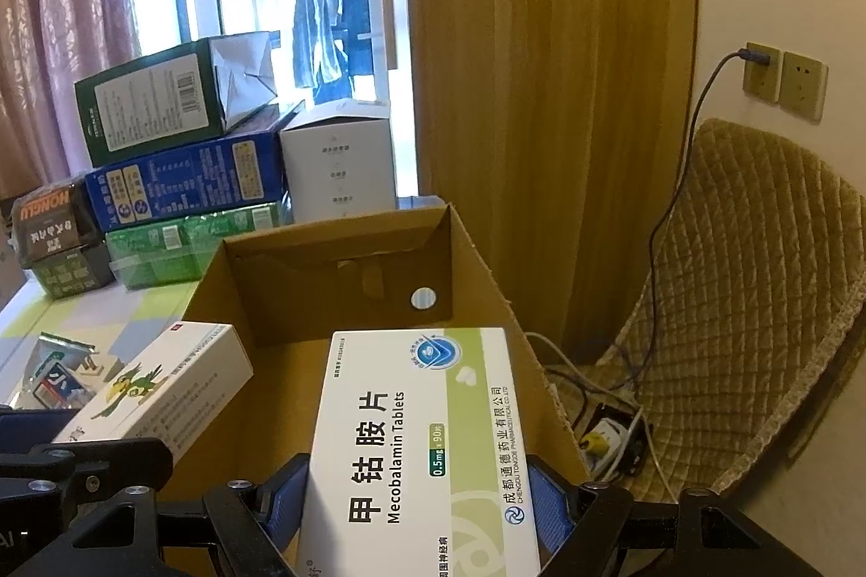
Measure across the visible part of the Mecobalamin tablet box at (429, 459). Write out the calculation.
Actual size ≈ 6.2 cm
Endpoints: (310, 463), (525, 457)
Size in pixels = √((525 − 310)² + (463 − 457)²) = 215 px
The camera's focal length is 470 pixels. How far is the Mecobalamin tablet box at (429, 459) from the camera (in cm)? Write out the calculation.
Depth = focal length × actual size ÷ size in pixels = 470 × 6.2 ÷ 215 = 13.6 cm
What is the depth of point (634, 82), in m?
0.62
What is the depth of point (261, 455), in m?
0.36
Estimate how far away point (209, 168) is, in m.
0.49
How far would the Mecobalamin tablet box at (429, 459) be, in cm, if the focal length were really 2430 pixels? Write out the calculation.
Depth = focal length × actual size ÷ size in pixels = 2430 × 6.2 ÷ 215 = 70.1 cm
